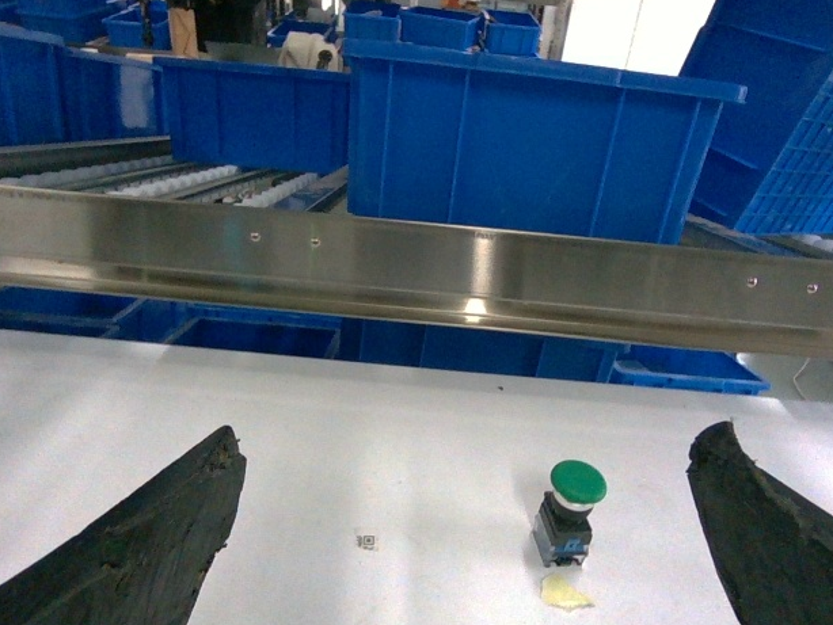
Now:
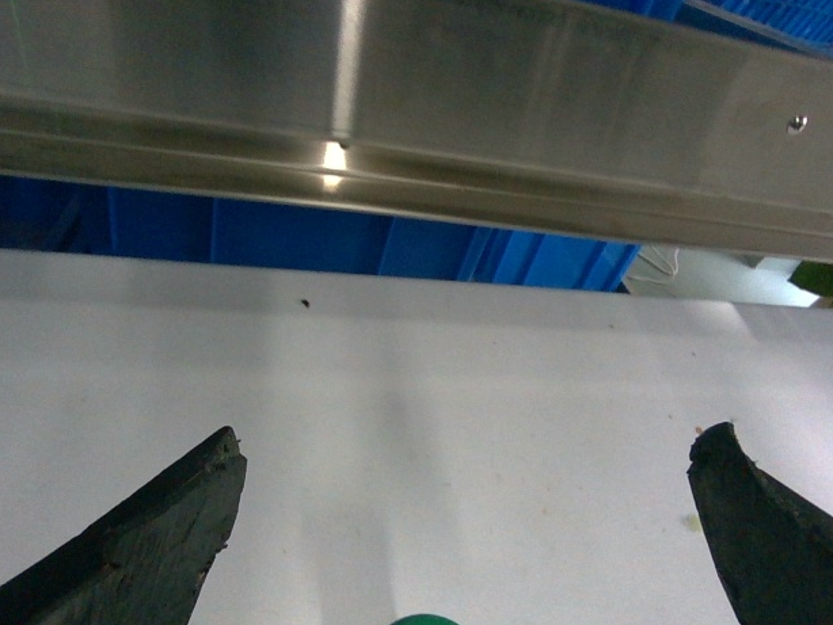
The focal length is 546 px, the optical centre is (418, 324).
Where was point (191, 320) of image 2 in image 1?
[447, 393]
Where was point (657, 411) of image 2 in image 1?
hidden
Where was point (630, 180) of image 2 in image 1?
[666, 315]
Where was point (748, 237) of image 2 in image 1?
[751, 345]
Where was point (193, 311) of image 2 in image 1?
[447, 389]
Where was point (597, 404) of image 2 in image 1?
[673, 443]
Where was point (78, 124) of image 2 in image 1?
[421, 301]
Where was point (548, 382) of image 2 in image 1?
[641, 431]
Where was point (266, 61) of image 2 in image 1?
[497, 274]
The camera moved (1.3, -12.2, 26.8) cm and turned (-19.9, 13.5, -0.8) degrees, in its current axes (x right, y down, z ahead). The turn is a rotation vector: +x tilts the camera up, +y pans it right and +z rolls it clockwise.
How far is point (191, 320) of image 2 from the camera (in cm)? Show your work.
Same point in image 1: (447, 393)
Lens distortion: small
With the camera's turn undone = (447, 393) rotated by (19.9, -13.5, 0.8) degrees = (316, 199)
Parallax in x = 316 - 191 = 125 px
Pixels from centre = 316 - 418 = -102 px
Depth = (focal length * move right - pixels from centre * move ahead) / parallax = (546 * 1.3 - (-102) * 26.8) / 125 = (709.8 - (-2733.6)) / 125 = 3443.4 / 125 = 27.5 cm
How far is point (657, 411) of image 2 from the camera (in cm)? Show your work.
Same point in image 1: hidden, so can't triangulate
Depth by eye ~ 31.9 cm
